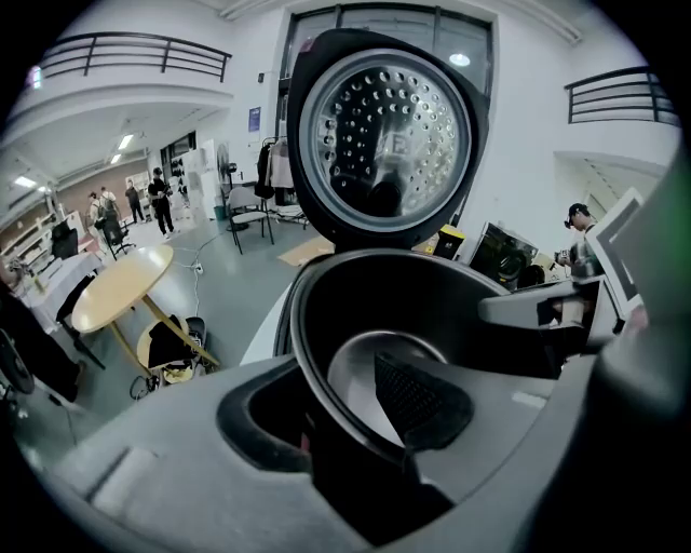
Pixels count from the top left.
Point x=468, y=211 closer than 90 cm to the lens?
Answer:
no
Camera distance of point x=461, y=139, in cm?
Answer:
Its depth is about 15.2 cm.
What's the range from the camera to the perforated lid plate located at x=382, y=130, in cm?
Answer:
14.4 cm, roughly.
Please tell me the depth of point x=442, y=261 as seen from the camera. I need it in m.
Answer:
It's about 0.149 m away.
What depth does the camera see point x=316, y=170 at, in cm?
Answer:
I'd say 15.9 cm.
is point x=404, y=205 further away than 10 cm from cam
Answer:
yes
